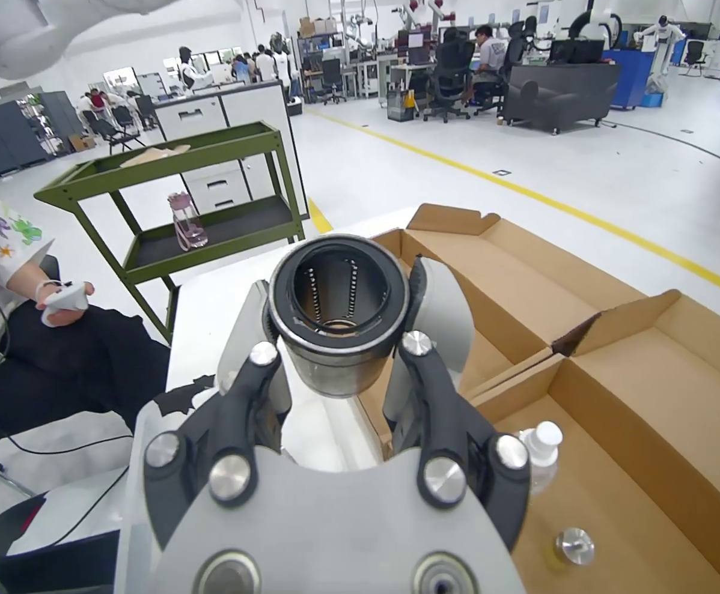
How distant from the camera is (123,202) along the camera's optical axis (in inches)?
45.14

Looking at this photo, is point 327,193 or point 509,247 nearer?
point 509,247

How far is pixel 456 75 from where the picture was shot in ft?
11.531

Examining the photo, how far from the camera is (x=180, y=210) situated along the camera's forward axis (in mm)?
1097

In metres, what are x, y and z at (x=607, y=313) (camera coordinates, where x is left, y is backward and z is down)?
(-0.252, -0.291, 0.017)

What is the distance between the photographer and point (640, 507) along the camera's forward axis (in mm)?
249

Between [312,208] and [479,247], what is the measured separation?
1.949m

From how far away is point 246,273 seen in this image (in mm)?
613

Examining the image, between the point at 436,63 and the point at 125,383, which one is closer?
the point at 125,383

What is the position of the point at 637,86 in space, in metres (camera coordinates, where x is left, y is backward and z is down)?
(-3.272, -3.017, -2.444)

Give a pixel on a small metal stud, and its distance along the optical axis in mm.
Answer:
(573, 544), 220 mm

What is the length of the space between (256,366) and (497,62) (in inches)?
191.95

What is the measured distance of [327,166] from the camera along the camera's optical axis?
2.999 m

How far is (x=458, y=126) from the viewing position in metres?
3.546

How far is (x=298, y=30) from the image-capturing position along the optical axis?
4834mm

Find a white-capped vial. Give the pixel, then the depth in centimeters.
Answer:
(544, 441), 18.3 centimeters

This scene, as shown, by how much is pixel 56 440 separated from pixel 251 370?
61.00 inches

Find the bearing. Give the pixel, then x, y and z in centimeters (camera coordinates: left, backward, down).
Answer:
[340,336], at (0.8, -10.0, 1.3)

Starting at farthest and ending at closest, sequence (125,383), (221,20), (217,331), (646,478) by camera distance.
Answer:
(221,20), (125,383), (217,331), (646,478)

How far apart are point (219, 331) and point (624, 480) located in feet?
1.844
